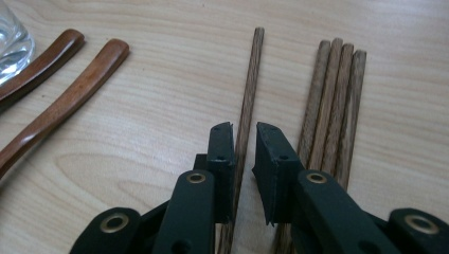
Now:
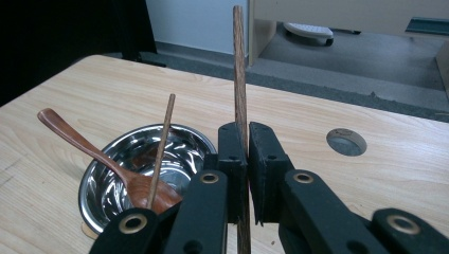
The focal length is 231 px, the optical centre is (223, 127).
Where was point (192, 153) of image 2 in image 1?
out of view
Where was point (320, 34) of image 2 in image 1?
out of view
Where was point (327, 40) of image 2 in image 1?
out of view
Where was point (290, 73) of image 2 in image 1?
out of view
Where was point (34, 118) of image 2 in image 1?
out of view
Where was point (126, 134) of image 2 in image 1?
out of view
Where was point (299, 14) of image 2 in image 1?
out of view
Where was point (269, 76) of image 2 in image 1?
out of view
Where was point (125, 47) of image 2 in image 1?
out of view
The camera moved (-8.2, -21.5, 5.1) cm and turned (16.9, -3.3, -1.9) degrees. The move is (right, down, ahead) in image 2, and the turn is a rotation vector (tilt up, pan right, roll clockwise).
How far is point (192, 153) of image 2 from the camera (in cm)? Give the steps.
Same point in image 1: out of view, so can't triangulate
Estimated depth: about 26.0 cm
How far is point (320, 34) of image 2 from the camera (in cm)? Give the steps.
Same point in image 1: out of view, so can't triangulate
Estimated depth: about 168.8 cm
